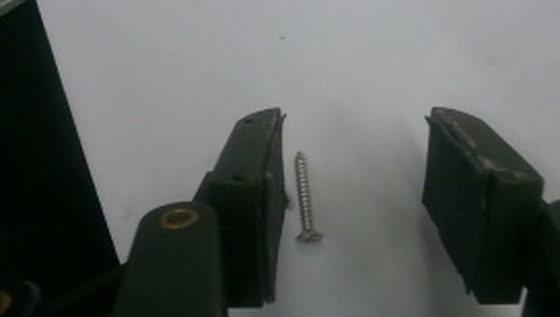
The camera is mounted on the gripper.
The estimated distance from point 456,15 to the small silver screw at 305,200 is 7 cm.
The estimated distance from point 87,38 to point 371,23 is 10 cm.
The estimated distance from point 451,130 to point 145,87 is 10 cm.
The estimated distance from point 511,68 to point 435,241 is 5 cm.
Seen from the camera, the small silver screw at 305,200 lies at a depth of 12 cm.
